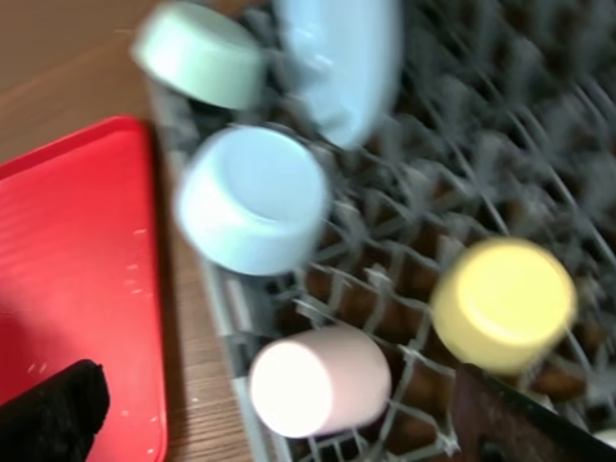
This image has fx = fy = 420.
<question>What is the forward (approach-axis) distance from the jaw tips to the grey pegged plastic rack at column 528, row 146? [m] Reply in plain English.</question>
<answer>0.261 m from the fingertips.</answer>
<question>Tell me whether the grey pegged plastic rack at column 528, row 146 is left or right of the end effector. Reply in plain English.</question>
<answer>I'd say right.</answer>
